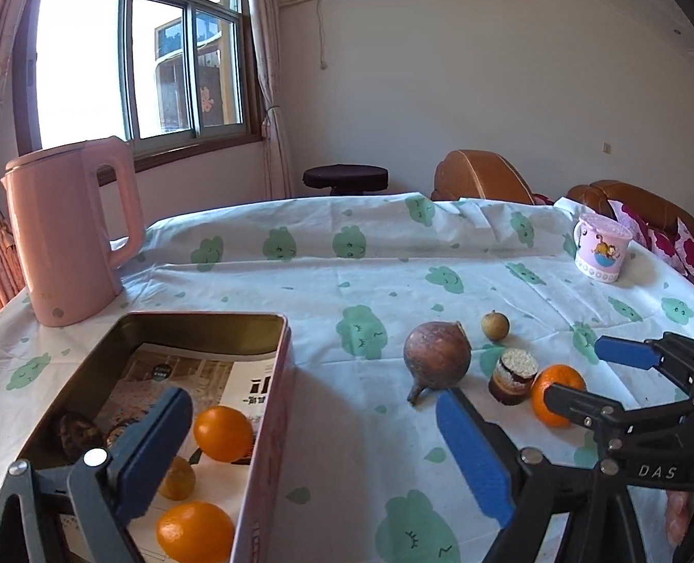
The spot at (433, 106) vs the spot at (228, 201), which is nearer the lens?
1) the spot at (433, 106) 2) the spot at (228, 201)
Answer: 2) the spot at (228, 201)
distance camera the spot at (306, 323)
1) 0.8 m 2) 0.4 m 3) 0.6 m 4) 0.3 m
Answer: 4) 0.3 m
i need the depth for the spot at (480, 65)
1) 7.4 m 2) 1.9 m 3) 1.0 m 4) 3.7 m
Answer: 2) 1.9 m
